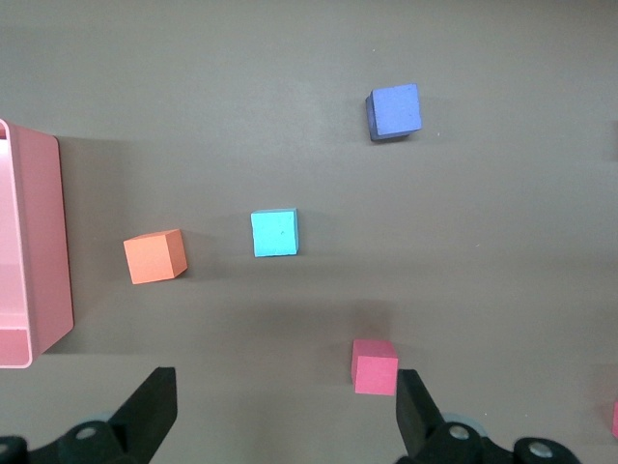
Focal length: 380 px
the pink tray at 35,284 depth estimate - 0.496 metres
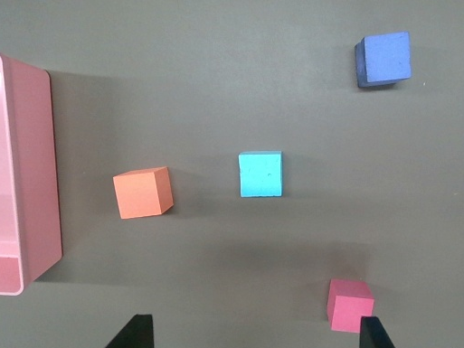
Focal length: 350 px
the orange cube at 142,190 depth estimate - 0.492 metres
